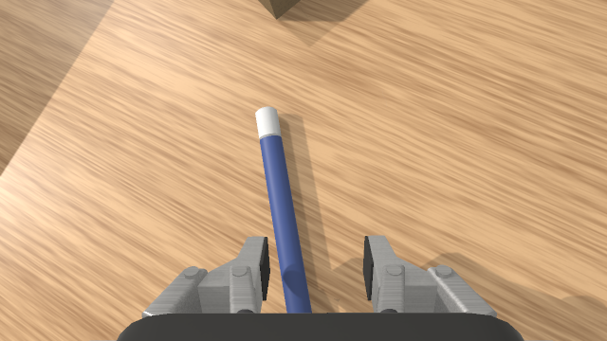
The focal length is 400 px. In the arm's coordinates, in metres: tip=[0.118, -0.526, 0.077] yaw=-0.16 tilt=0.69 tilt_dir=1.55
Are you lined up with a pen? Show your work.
Pen: pixel (283, 212)
Where the gripper would land if it went straight down: (321, 254)
Error right in the image ≈ -0.015 m
Error up in the image ≈ 0.017 m
Image right, in the arm's axes = (cos(yaw), sin(yaw)) = (cos(-0.16), sin(-0.16)) = (0.987, -0.159)
Image up, in the arm's axes = (-sin(yaw), cos(yaw)) = (0.159, 0.987)
Move = error right · image right + error up · image up = -0.015 · (0.987, -0.159) + 0.017 · (0.159, 0.987) = (-0.012, 0.019) m
New position = tip + move = (0.118, -0.526) + (-0.012, 0.019) = (0.106, -0.507) m
Length of the move = √((-0.012)² + 0.019²) = 0.022 m
Lined up (within 0.02 m)? 0.022 ≥ 0.02, so no
